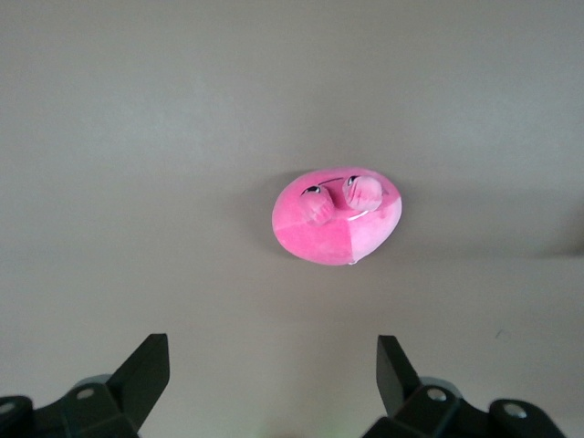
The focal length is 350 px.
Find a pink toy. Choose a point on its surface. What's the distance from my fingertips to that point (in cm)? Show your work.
Where the fingertips would meet: at (272, 356), depth ≈ 16.4 cm
Pink toy: at (333, 214), depth ≈ 45.4 cm
Ahead = object depth − fingertip depth = 45.4 − 16.4 = 29.0 cm
Right of the fingertips ≈ 6.0 cm
Down from the fingertips ≈ -7.3 cm
Distance = √(ahead² + right² + down²) = √(29.0² + 6.0² + (-7.3)²) = 30.5 cm
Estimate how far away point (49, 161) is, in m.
0.582
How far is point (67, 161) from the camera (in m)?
0.582
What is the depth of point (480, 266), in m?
0.617
